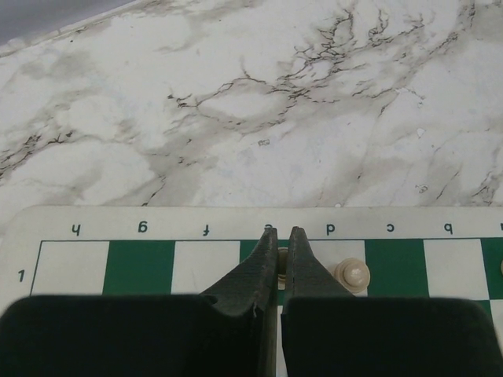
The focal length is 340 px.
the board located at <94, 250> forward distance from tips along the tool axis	1.8 centimetres
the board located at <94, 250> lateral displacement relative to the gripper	11.1 centimetres left
